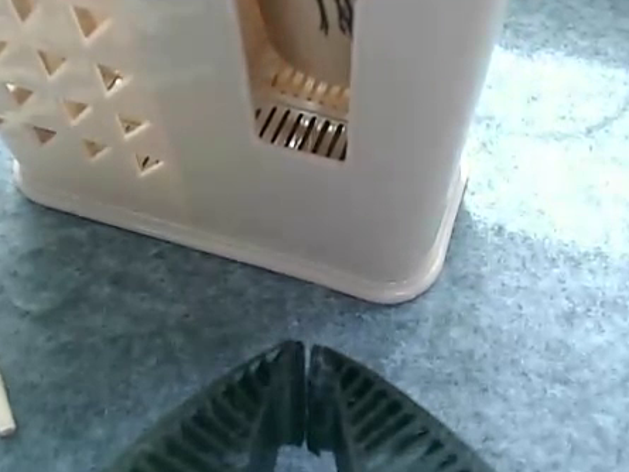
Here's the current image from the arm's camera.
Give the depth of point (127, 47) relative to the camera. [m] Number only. 0.137
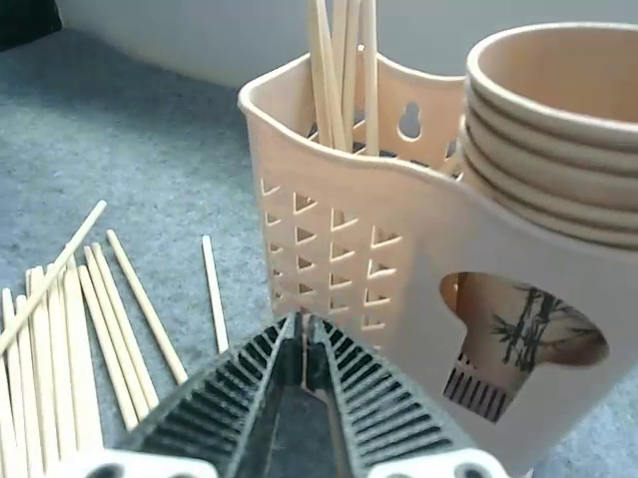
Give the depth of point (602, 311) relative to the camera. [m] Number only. 0.114
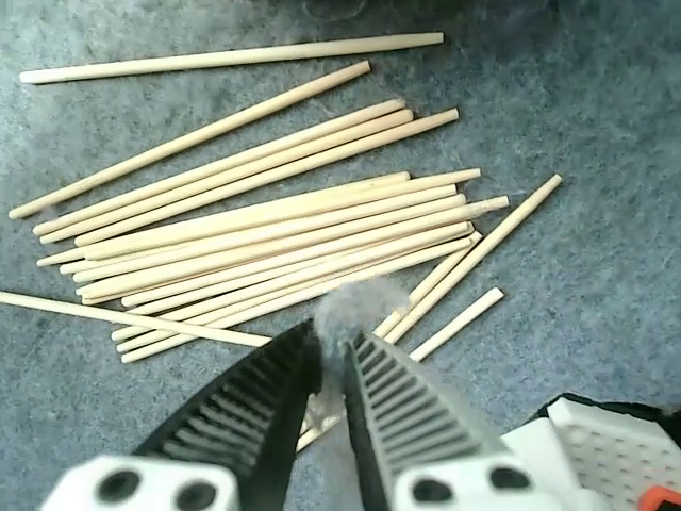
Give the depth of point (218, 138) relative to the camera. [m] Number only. 0.224
